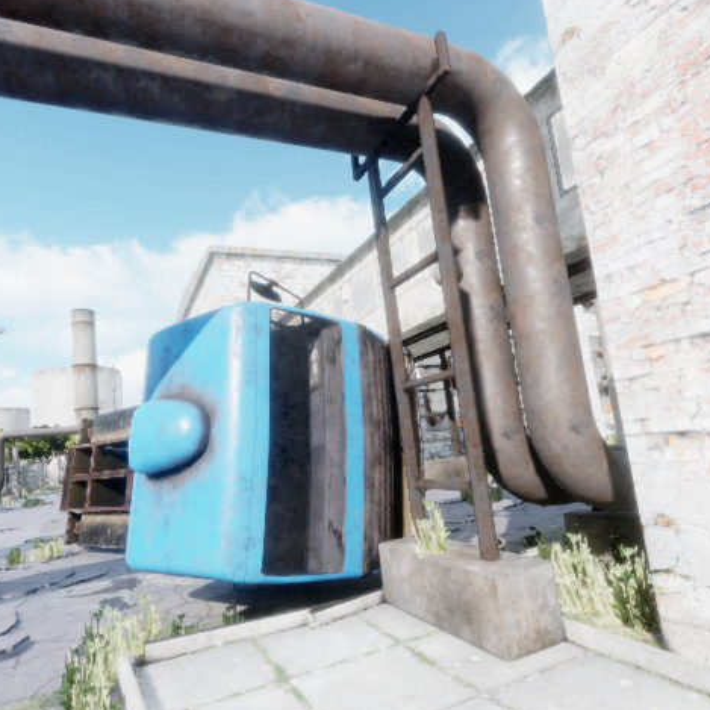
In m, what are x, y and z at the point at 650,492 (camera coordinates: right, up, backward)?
(1.98, -0.94, -3.34)

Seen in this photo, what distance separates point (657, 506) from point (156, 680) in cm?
390

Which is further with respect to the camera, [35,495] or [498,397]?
[35,495]

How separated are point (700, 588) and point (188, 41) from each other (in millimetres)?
5182

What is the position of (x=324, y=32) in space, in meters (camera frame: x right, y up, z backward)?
(-0.26, 2.61, -4.08)

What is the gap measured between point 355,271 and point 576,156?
39.8 feet

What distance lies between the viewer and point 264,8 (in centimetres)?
384

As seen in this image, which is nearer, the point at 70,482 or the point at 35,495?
the point at 70,482

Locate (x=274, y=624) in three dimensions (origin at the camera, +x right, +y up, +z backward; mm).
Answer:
(-757, -2524, -4358)

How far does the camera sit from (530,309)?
4671 millimetres

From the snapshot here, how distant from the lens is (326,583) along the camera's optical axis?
19.1 ft

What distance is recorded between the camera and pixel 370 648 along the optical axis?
151 inches

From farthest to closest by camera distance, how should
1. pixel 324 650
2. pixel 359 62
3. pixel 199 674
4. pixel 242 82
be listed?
pixel 242 82 > pixel 359 62 > pixel 324 650 > pixel 199 674

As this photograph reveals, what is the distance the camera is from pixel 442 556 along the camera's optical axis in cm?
422

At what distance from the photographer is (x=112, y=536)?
9.04 metres

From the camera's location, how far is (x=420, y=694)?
3087mm

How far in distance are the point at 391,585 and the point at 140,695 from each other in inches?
98.4

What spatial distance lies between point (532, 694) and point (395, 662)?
3.31 ft

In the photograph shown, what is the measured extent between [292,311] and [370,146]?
1.97 metres

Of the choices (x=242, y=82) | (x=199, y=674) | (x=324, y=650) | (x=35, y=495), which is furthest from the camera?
(x=35, y=495)

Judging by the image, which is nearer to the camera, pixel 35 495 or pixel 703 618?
pixel 703 618

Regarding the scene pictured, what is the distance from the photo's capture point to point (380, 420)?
5.74m

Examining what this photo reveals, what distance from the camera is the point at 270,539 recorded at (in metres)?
5.63
